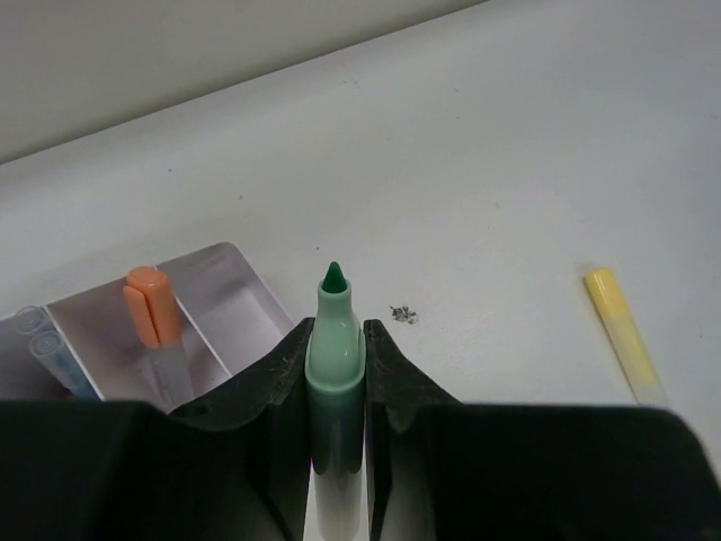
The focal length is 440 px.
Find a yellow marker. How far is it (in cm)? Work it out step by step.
Pixel: (602, 284)
Edge pixels: (613, 345), (639, 334)
Apparent size = √((639 - 613)² + (345 - 334)²) = 28 px
True size ≈ 2.4 cm
Depth = focal length × true size / apparent size = 440 × 2.4 / 28 = 37.7 cm
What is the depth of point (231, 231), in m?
0.350
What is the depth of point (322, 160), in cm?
38.5
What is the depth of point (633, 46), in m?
0.501
